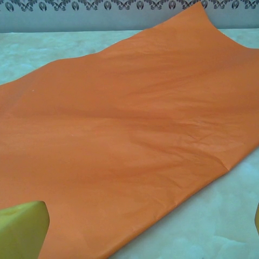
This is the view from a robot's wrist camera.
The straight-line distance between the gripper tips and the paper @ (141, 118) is 16.3 cm.
